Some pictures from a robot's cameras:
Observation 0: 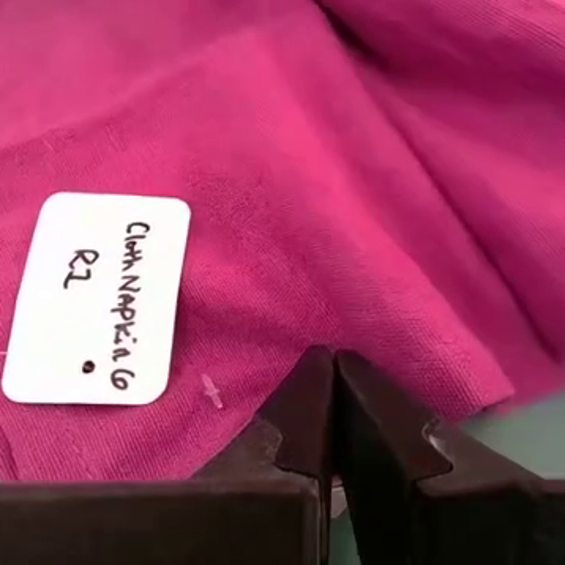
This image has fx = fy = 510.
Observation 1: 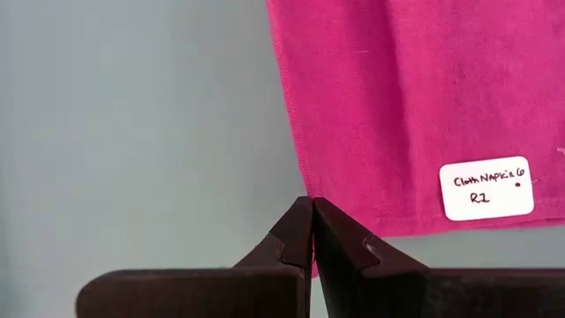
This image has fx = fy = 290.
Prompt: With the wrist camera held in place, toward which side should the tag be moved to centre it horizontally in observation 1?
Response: Left

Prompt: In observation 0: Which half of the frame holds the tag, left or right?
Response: Left

